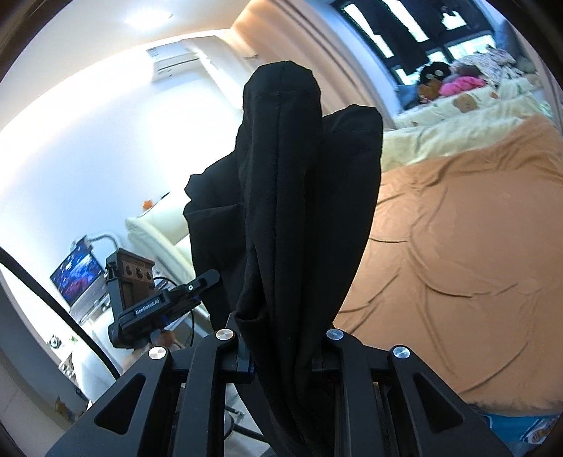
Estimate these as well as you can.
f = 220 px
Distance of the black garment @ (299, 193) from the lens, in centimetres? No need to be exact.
8 centimetres

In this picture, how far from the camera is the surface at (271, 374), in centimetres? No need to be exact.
8 centimetres

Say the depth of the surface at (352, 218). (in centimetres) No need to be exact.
9 centimetres

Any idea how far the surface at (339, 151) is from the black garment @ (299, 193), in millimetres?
31 millimetres

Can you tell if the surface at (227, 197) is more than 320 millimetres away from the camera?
No

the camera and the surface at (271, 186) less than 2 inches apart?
No

